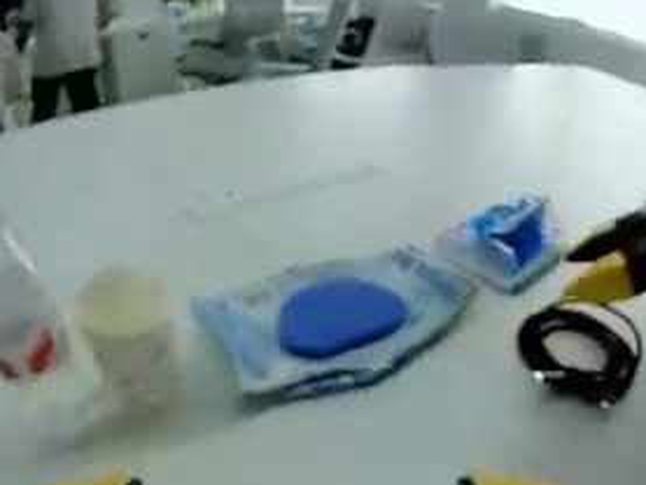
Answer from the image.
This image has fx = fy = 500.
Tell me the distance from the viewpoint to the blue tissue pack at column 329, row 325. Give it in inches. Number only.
14.9

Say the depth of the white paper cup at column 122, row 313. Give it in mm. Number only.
283

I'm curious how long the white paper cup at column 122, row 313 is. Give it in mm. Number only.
90

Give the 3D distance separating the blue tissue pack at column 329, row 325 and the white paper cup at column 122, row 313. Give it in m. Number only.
0.161

